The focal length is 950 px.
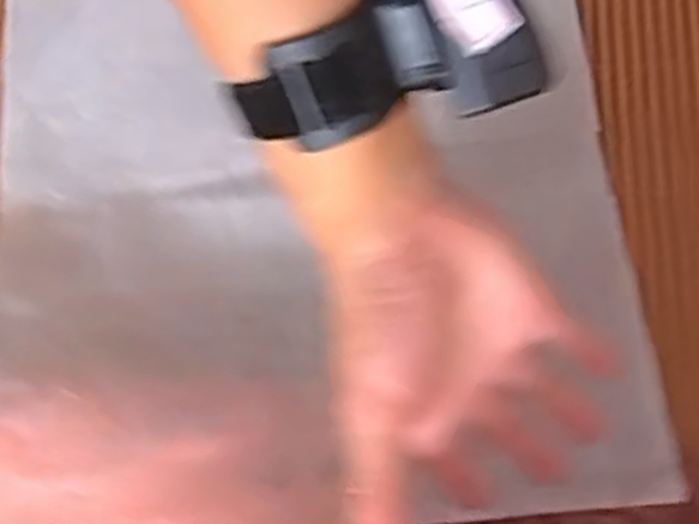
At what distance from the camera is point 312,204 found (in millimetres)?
304

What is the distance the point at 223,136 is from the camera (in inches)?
21.92

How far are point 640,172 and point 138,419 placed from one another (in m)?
0.310

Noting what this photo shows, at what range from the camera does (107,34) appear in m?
0.569

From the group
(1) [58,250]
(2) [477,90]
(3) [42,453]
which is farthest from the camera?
(1) [58,250]

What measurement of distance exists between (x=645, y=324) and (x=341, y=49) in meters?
0.290

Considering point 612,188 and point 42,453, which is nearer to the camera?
point 42,453

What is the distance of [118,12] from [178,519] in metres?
0.304

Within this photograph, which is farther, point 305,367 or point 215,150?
point 215,150

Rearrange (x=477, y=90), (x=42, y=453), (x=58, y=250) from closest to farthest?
1. (x=477, y=90)
2. (x=42, y=453)
3. (x=58, y=250)

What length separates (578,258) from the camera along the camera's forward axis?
0.517m

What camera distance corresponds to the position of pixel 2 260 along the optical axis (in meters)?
0.520

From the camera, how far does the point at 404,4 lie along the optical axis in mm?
288

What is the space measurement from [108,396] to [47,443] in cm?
3.7

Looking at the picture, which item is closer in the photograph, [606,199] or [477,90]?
[477,90]

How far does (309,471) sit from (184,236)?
0.157m

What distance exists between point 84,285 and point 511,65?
31.3cm

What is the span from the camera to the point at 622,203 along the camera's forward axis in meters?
0.533

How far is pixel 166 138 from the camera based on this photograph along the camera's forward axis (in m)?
0.558

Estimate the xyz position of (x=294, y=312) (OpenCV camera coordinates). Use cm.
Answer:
(-2.9, 2.7, 50.7)

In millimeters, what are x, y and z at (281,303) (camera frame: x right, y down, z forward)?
(-37, 22, 511)

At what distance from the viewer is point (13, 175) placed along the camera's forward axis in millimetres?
544

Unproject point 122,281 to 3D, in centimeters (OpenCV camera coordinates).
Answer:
(-12.5, 1.0, 52.5)
